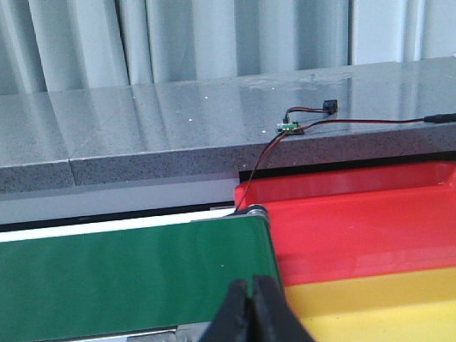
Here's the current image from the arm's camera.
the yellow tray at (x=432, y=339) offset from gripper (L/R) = Right by 14.7 cm
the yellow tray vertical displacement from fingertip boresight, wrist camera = Down by 16.1 cm
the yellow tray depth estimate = 34.8 cm
